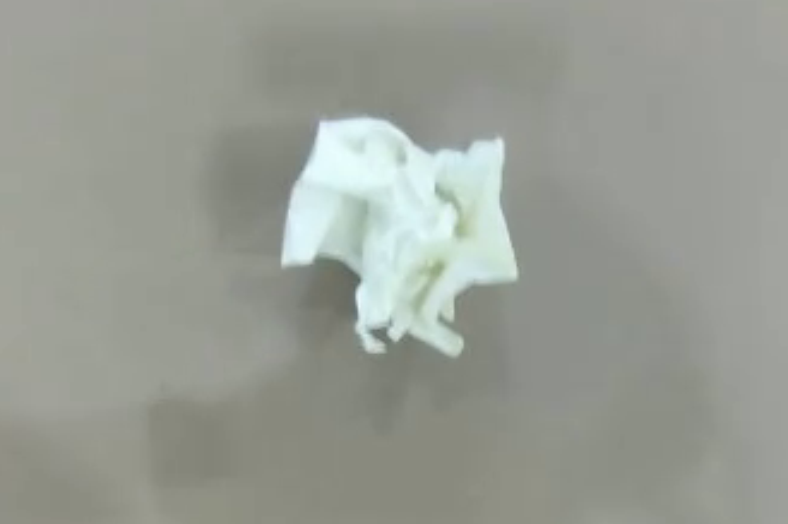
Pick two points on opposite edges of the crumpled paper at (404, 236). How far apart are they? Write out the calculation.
True span ≈ 5.7 cm
Edge pixels: (285, 230), (512, 243)
Span in the image = √((512 − 285)² + (243 − 230)²) = 227 px
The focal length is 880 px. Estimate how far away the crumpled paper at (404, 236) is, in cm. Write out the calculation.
Distance from the camera = focal length × true span ÷ span in the image = 880 × 5.7 ÷ 227 = 22.1 cm
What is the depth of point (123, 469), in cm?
22.9
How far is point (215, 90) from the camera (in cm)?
21.7
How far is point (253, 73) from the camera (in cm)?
21.8
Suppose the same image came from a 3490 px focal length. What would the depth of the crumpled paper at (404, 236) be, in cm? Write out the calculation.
Distance from the camera = focal length × true span ÷ span in the image = 3490 × 5.7 ÷ 227 = 87.6 cm
